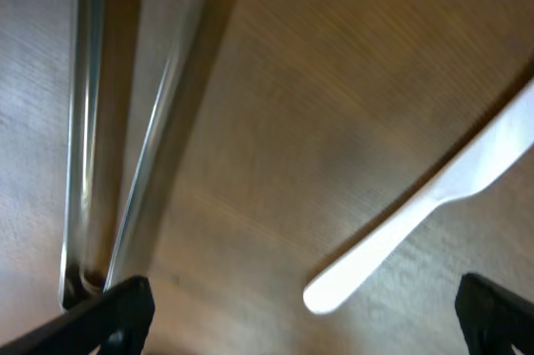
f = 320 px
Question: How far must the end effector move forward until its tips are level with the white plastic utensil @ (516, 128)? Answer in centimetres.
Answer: 6 centimetres from the fingertips.

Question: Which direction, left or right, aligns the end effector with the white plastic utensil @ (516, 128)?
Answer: Right!

